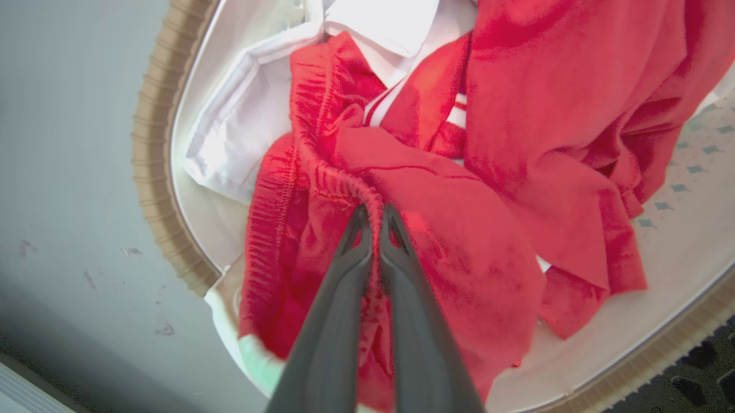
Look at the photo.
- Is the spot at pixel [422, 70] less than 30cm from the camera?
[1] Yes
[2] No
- 1
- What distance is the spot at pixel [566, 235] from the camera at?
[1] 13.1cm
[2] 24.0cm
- 1
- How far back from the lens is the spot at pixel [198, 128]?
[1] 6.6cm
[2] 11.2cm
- 2
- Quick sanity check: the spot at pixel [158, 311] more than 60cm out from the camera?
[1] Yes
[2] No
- 2
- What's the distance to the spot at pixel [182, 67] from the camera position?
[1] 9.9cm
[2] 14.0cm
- 1
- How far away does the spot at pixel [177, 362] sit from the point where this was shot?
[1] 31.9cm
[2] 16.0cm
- 1
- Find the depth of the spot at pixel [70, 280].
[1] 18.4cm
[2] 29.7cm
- 2
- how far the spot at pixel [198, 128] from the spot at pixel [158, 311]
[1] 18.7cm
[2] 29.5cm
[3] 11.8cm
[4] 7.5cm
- 2
